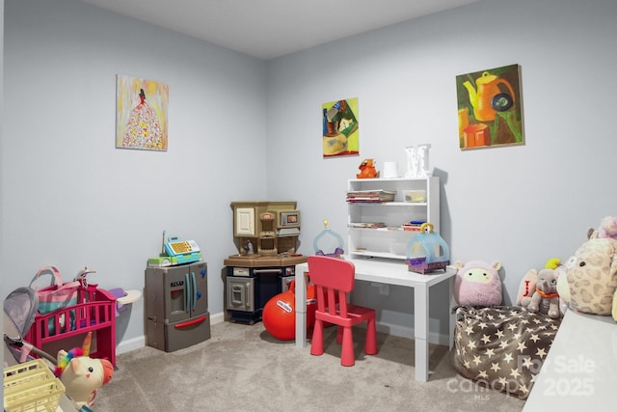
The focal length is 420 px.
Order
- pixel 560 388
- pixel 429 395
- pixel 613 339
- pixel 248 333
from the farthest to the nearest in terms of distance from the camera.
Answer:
pixel 248 333
pixel 429 395
pixel 613 339
pixel 560 388

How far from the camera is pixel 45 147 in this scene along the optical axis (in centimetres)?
286

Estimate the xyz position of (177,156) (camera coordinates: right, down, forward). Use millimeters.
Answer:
(-1132, -426, 3637)

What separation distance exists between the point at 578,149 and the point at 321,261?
1.85 m

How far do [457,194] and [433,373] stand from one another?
4.30 feet

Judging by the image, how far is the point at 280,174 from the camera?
432 cm

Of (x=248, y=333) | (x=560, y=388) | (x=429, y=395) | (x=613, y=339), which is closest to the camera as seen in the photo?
(x=560, y=388)

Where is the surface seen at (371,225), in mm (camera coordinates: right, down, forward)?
(519, 158, 3449)

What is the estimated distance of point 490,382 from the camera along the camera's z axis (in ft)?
8.29

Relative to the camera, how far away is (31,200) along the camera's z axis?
9.17 feet

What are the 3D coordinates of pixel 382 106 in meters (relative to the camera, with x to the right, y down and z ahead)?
(0.63, -0.85, 3.58)

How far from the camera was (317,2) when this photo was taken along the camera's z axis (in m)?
3.11

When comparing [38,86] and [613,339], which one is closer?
[613,339]

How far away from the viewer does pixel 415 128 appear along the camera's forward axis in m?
3.41

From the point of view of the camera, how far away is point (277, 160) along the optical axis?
4340 millimetres

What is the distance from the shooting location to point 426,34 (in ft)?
10.9

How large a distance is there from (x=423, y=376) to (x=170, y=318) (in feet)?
6.20

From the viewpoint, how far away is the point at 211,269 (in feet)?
12.9

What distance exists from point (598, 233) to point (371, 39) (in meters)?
2.34

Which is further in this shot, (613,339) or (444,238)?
(444,238)

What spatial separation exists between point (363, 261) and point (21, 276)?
2.43 meters

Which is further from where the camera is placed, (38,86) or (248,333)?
(248,333)

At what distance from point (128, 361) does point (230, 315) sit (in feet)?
3.60
